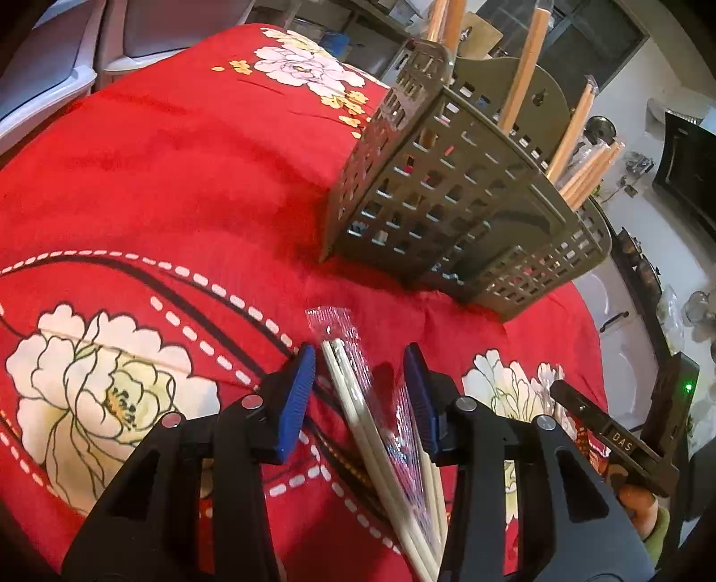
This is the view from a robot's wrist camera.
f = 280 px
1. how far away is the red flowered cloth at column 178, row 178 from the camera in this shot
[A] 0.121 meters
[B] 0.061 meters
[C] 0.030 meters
A
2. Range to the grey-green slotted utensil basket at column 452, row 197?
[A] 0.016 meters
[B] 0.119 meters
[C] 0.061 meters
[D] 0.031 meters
B
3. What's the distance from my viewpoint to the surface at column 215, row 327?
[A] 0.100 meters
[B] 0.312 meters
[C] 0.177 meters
A
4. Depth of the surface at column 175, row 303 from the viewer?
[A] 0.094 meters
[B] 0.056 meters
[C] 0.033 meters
A
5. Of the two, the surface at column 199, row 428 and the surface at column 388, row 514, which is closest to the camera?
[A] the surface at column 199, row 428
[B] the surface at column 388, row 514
A
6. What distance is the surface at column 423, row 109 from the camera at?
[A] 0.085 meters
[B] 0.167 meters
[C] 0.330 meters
A
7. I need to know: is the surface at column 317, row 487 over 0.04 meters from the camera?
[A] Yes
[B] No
A
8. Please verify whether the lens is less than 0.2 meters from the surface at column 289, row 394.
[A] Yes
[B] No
A
